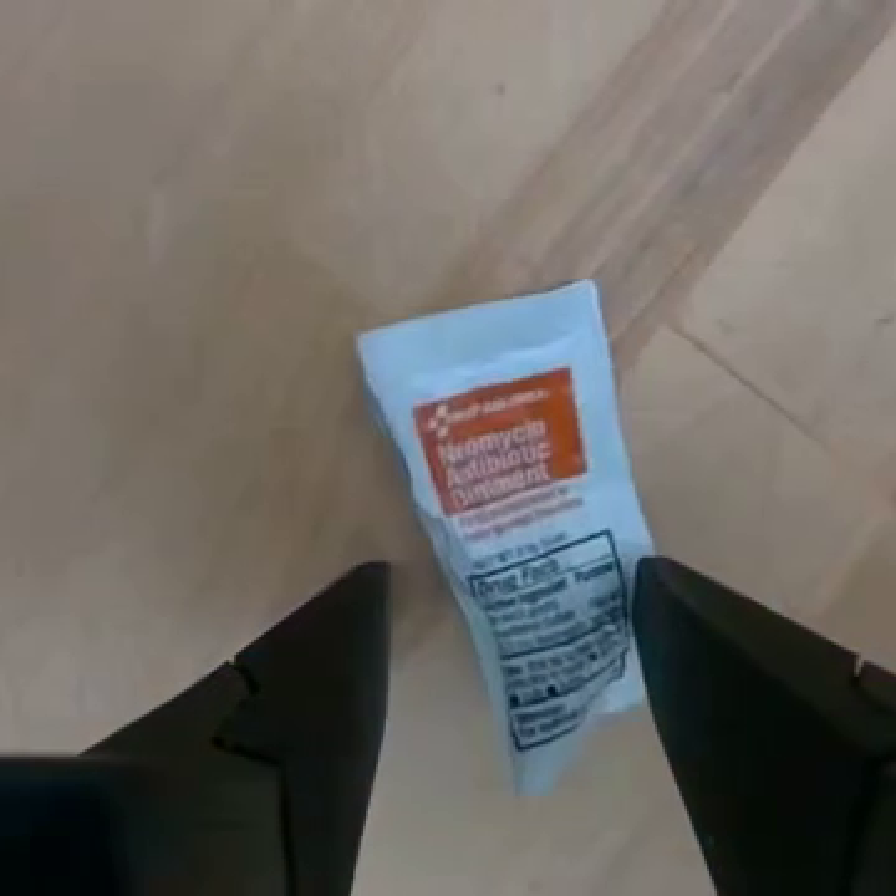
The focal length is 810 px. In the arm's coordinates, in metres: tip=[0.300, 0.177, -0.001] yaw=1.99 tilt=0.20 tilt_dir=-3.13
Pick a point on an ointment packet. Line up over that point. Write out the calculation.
Ointment packet: at (516, 508)
Going straight down, the gripper lands at: (508, 586)
Error right in the picture: about 0.000 m
Error up in the picture: about 0.011 m
Picture right, in the arm's axes = (cos(yaw), sin(yaw)) = (cos(1.99), sin(1.99)) = (-0.407, 0.913)
Picture up, in the arm's axes = (-sin(yaw), cos(yaw)) = (-0.913, -0.407)
Move = error right * picture right + error up * picture up = 0.000 * (-0.407, 0.913) + 0.011 * (-0.913, -0.407) = (-0.010, -0.004) m
New position = tip + move = (0.300, 0.177) + (-0.010, -0.004) = (0.290, 0.173) m
Distance to move = sqrt((-0.010)^2 + (-0.004)^2) = 0.011 m
Lined up before the move (within 0.02 m)? 0.011 < 0.02, so yes
